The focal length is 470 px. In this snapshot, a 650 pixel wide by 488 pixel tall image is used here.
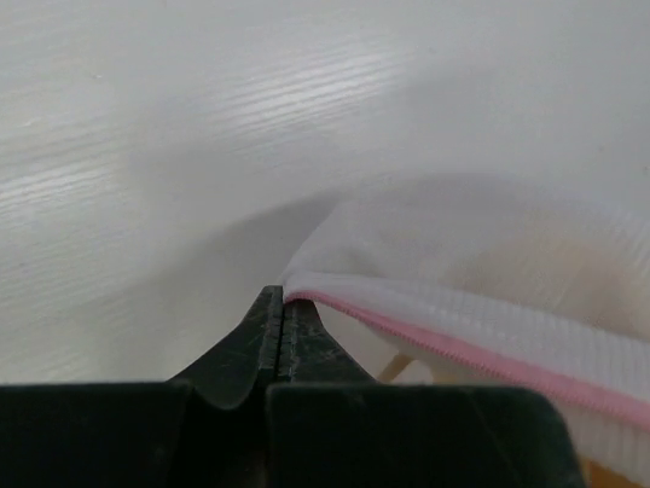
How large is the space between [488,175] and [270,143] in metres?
0.13

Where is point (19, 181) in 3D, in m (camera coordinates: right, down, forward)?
(-0.136, -0.028, 0.203)

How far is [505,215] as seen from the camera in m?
0.29

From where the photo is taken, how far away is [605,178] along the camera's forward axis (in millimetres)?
312

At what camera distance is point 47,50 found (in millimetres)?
199

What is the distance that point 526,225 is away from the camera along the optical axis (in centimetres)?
29.9

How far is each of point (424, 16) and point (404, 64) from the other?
2.8cm

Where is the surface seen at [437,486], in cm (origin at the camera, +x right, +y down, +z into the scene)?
(0.7, 1.6, 3.0)

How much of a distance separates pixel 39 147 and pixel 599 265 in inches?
12.92

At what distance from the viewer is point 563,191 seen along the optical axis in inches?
11.90

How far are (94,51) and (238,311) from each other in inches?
5.49

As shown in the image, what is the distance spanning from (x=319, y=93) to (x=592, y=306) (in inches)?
8.76

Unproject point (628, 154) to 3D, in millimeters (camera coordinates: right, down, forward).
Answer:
(199, -59, 315)

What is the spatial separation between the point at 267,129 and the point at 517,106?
0.15m

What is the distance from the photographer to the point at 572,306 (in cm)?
30.8

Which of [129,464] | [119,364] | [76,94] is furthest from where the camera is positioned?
[119,364]

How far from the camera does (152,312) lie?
23.1cm

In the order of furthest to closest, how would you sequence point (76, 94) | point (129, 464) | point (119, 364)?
point (119, 364) > point (76, 94) > point (129, 464)

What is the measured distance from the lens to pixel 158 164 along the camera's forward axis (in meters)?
0.22

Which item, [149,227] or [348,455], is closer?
[348,455]

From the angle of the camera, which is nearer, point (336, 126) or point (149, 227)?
point (149, 227)

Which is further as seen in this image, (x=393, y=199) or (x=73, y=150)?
(x=393, y=199)

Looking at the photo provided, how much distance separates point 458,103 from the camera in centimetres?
26.8
